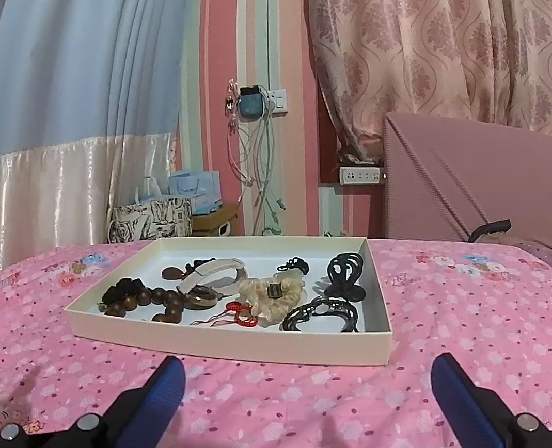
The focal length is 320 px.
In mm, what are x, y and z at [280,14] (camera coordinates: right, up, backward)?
(-5, 790, -1004)

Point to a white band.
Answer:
(210, 272)

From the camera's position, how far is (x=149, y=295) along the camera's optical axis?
34.7 centimetres

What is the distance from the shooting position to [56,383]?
209 mm

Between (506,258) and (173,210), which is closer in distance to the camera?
(506,258)

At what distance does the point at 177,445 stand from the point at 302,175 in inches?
41.42

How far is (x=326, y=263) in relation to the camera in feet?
1.439

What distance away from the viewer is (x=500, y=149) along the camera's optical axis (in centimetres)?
92.6

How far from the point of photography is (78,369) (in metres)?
0.230

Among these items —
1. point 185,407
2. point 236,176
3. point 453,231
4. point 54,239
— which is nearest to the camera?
point 185,407

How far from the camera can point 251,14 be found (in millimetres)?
1020

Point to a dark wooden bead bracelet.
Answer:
(150, 296)

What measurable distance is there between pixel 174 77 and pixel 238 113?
0.305 metres

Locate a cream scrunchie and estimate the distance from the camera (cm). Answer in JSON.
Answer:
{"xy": [271, 296], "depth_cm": 31.4}

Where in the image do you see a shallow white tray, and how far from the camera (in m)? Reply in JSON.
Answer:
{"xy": [226, 336], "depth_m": 0.242}

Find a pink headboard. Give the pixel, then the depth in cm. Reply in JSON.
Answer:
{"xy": [513, 185], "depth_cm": 91.7}

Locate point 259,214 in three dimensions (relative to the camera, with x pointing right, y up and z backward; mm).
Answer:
(-63, 38, -1210)

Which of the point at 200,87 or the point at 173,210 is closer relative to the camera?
the point at 173,210

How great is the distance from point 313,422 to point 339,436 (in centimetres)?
2.1

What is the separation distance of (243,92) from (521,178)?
3.489ft

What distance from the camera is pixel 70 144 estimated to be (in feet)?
2.067

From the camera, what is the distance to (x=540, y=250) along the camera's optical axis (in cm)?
71.4
